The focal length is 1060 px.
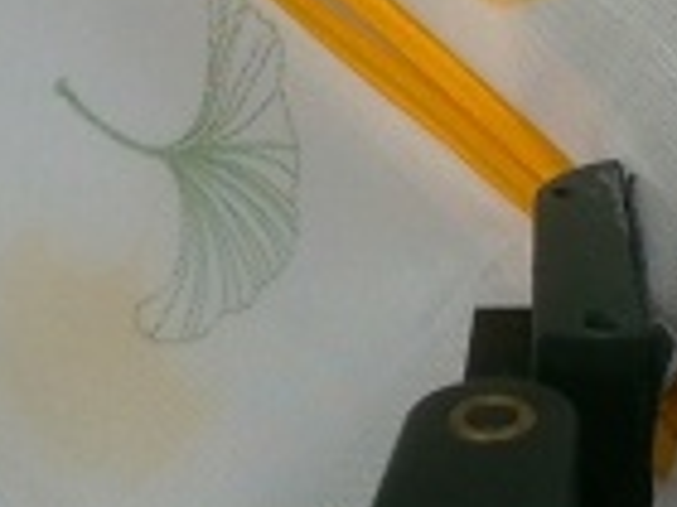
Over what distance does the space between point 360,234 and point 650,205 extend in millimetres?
60

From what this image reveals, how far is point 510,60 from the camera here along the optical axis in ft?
0.422

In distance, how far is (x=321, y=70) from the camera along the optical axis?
166 millimetres

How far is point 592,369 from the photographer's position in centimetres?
7.5

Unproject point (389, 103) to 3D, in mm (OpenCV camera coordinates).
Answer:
(8, -22, 155)

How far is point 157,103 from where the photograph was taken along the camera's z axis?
0.617ft

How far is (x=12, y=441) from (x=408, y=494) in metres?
0.139

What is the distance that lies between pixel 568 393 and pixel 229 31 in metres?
0.117

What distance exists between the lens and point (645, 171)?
111mm

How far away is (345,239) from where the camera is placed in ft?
0.538

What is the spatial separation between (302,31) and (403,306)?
0.153 ft

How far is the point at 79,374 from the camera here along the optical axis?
185mm

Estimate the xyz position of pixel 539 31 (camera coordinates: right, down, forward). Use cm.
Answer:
(2.4, -2.7, 12.5)

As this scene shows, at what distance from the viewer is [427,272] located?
152 millimetres

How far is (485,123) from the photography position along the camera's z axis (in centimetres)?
13.0

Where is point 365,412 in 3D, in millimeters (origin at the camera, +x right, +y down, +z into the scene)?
(4, 22, 152)

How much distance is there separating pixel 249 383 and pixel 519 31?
0.072m
